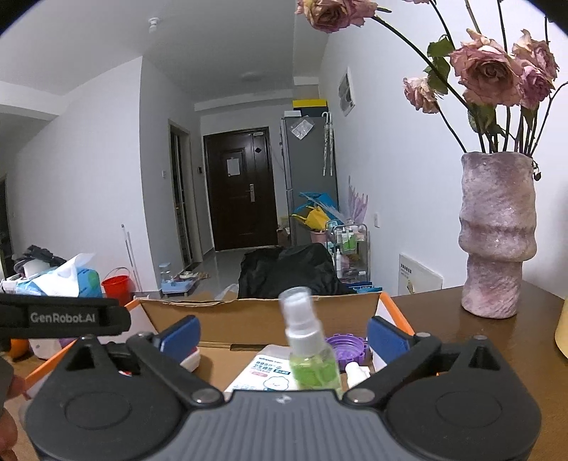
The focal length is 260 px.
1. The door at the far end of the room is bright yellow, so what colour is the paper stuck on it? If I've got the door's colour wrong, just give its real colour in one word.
Brown
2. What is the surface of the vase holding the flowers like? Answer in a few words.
Rough and uneven
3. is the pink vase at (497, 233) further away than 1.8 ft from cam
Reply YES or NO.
NO
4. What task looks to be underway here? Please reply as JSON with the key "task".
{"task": "moving a bottle into or out of a cardboard box"}
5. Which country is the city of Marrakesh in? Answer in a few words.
It's in Morocco
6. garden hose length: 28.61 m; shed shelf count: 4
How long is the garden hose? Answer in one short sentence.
The garden hose is 28.61 m long.
